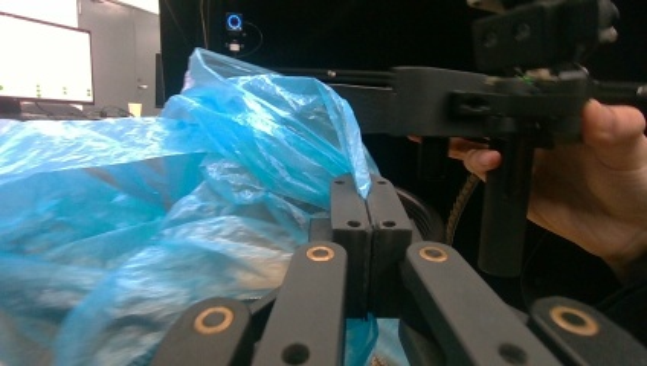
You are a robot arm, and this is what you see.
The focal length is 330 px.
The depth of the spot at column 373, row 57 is 117.3 cm.
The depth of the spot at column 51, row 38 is 143.6 cm.
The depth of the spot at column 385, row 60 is 115.5 cm.
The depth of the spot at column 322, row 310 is 5.6 cm.
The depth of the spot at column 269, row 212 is 14.7 cm.
